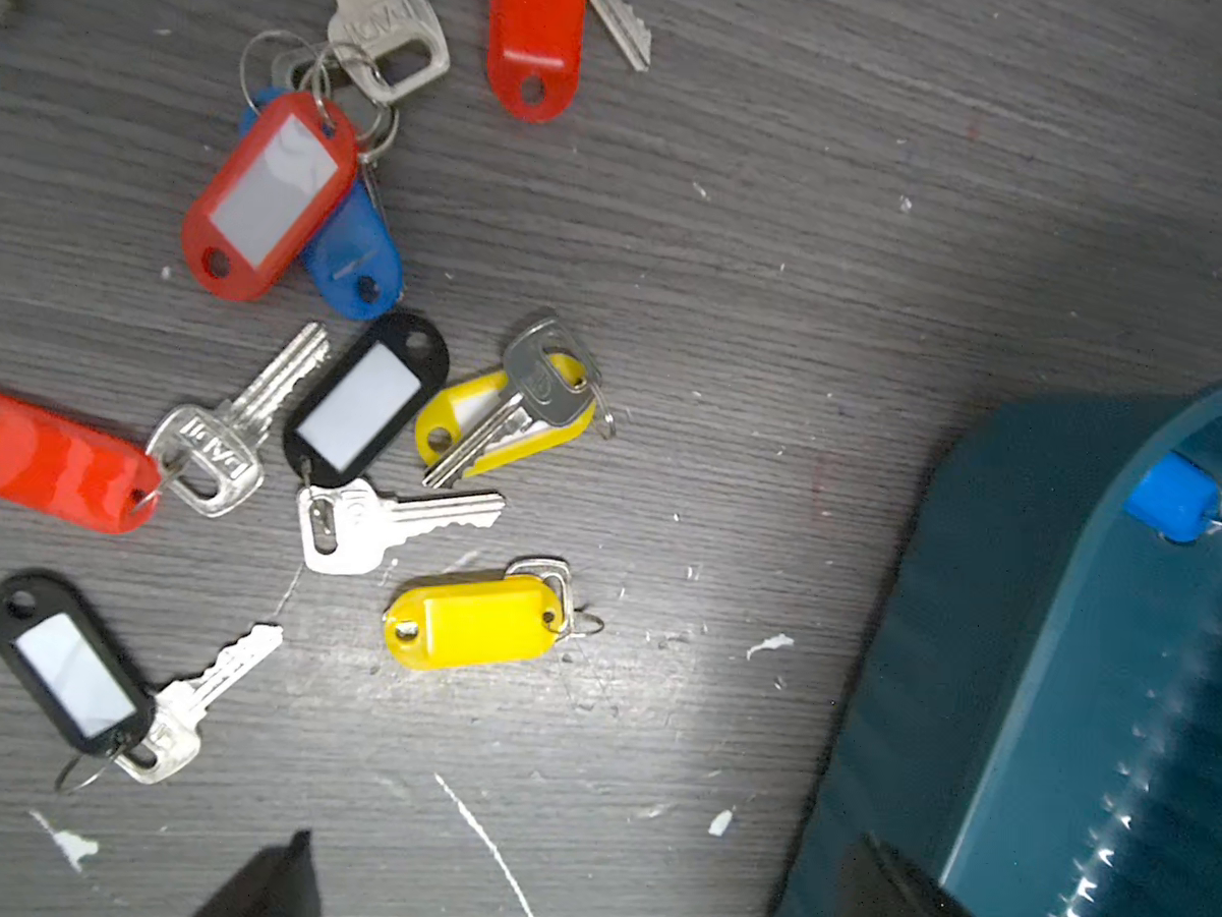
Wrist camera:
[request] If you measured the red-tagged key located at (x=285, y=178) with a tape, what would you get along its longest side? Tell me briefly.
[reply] Looks like 4.8 cm.
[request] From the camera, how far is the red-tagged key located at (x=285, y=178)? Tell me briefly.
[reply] About 14.9 cm from the camera.
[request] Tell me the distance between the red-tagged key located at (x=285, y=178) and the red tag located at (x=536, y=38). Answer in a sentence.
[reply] My estimate is 6.5 cm.
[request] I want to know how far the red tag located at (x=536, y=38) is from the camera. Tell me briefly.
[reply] 15.7 cm, roughly.
